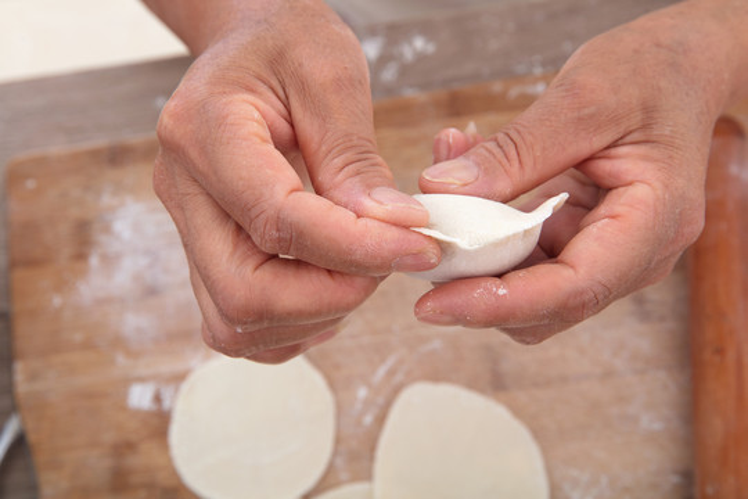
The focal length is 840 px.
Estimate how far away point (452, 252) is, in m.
0.284
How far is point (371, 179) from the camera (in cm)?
28.0
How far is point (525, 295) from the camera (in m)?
0.287
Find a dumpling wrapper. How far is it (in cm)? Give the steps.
Pixel: (479, 234)
Edges: (413, 229), (565, 200)
Apparent size = √((565 − 413)² + (229 − 200)²) = 155 px
Physical size ≈ 5.3 cm
Depth = focal length × physical size ÷ apparent size = 840 × 5.3 ÷ 155 = 28.7 cm
